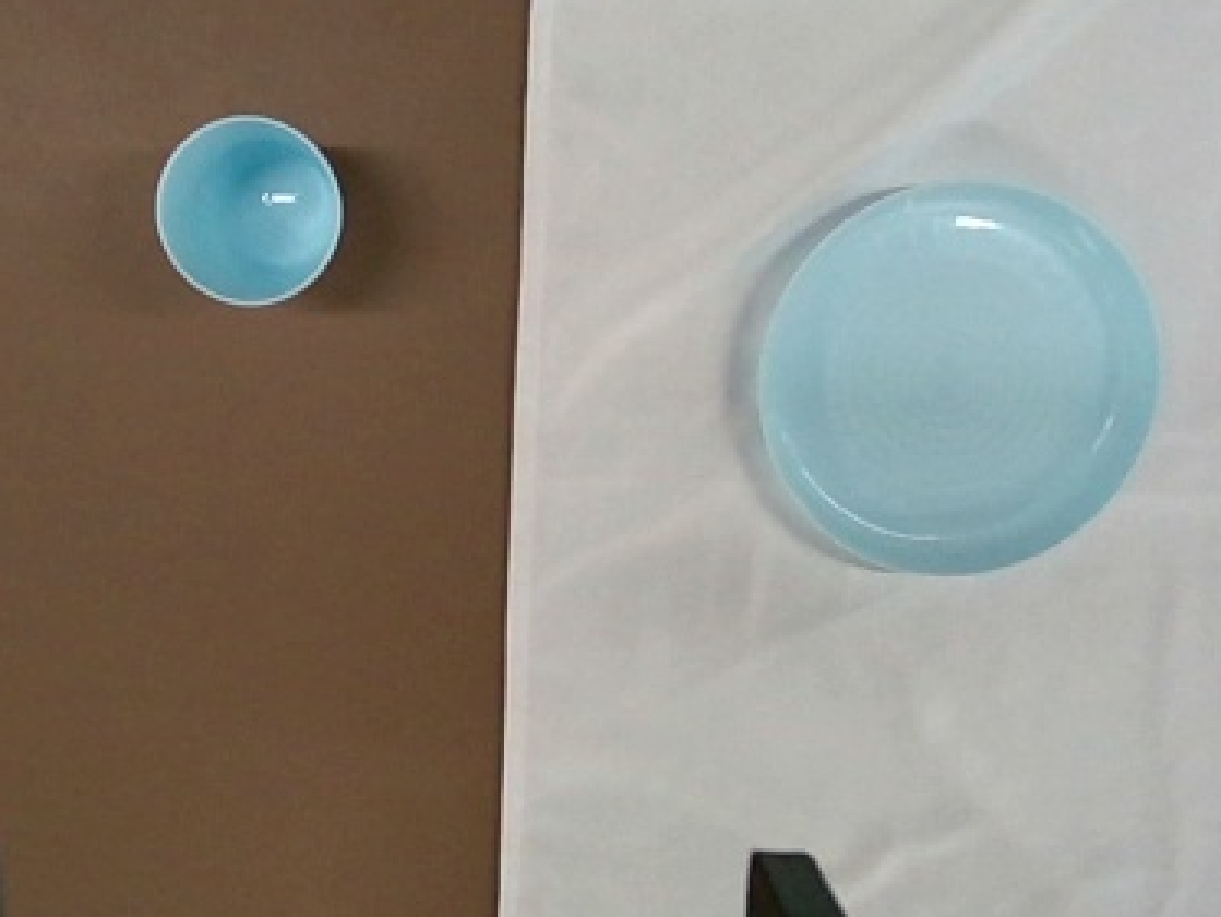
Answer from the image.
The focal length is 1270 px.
If one arm comes in from the left edge of the photo and another from the right, which arm is farther from the blue plate at (957, 381), left or right? left
If held right in front of the wrist camera, which would block more of the view, the cup or the blue plate at (957, 381)? the blue plate
Answer false or true: the blue plate at (957, 381) would be the shorter one if set beside the cup. false
